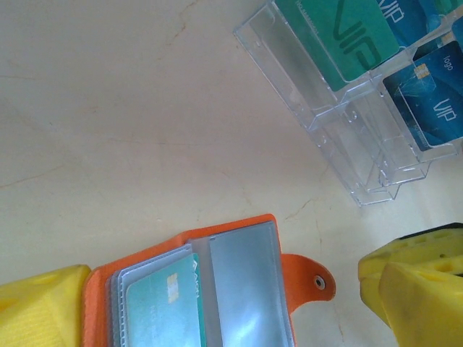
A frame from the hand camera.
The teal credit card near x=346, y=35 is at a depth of 20.6 cm.
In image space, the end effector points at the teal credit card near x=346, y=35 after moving up.
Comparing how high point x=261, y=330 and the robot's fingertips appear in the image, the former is lower.
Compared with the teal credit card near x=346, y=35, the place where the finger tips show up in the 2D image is lower.
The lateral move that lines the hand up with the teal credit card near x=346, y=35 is 8.1 cm right.
